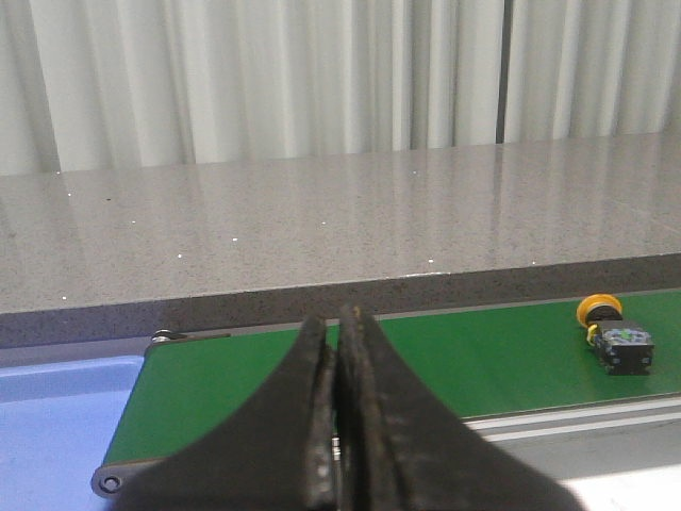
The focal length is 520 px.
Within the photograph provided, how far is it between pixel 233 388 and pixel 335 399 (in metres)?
0.348

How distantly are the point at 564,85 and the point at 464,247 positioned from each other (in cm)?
71.8

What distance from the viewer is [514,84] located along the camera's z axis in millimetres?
1171

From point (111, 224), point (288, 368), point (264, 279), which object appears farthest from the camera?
point (111, 224)

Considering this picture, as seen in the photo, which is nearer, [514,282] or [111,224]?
[514,282]

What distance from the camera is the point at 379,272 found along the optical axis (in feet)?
1.878

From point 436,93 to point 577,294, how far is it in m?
0.683

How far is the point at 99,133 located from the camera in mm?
1105

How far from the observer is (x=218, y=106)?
1094mm

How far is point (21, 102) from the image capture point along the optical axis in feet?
3.494

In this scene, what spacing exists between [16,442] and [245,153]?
30.36 inches

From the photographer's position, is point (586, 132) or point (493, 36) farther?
point (586, 132)

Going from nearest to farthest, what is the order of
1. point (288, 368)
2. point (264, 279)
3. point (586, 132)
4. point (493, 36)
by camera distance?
point (288, 368), point (264, 279), point (493, 36), point (586, 132)

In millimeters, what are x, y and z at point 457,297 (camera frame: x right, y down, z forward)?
(127, 72, 572)

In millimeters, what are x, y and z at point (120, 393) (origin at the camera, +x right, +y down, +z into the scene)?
(-230, 168, 548)

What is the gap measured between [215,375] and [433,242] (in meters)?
0.316

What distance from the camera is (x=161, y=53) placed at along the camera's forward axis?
1.070 metres

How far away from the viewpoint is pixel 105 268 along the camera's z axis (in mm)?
618

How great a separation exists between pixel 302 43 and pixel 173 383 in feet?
2.749

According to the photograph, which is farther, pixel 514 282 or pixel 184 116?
pixel 184 116

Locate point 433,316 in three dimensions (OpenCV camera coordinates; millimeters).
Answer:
(92, 85, 520)

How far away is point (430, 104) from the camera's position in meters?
1.169

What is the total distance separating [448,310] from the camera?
575mm
